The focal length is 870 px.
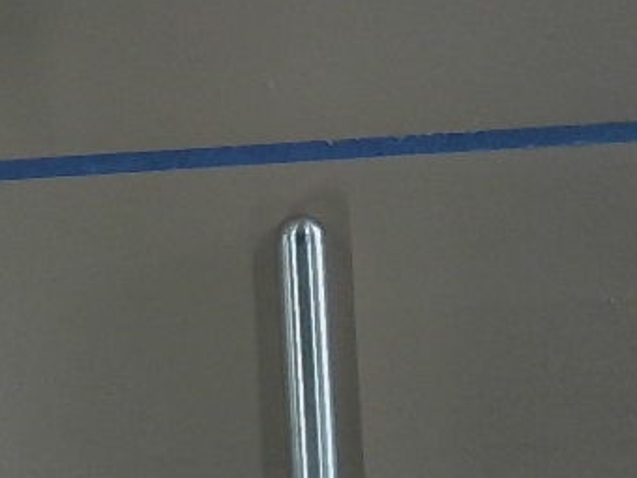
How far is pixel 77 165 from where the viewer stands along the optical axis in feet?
1.35

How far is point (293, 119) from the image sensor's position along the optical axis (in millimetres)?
423

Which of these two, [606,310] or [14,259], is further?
[606,310]

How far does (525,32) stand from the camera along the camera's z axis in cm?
43.5

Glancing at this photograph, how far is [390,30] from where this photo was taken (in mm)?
426

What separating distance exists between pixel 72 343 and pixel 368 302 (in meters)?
0.15

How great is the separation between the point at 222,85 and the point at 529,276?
179mm

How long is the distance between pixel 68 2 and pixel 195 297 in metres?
0.15

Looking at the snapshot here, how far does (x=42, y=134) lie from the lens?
0.41 m

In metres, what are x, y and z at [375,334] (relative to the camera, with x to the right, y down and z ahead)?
(0.028, 0.048, 0.441)

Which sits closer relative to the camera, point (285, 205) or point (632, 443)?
point (285, 205)

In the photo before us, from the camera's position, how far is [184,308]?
0.43 m

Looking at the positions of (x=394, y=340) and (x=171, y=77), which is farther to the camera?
(x=394, y=340)

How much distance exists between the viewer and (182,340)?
43.1cm

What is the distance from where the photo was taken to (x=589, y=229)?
445 millimetres

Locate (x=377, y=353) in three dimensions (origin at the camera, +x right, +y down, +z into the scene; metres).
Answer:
(0.029, 0.057, 0.443)

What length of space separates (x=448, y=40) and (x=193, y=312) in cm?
18.2

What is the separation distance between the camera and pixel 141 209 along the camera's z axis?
0.42m

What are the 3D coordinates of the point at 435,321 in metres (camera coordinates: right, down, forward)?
(0.058, 0.041, 0.443)

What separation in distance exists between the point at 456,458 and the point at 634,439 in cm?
9.2

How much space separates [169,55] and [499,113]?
6.48 inches
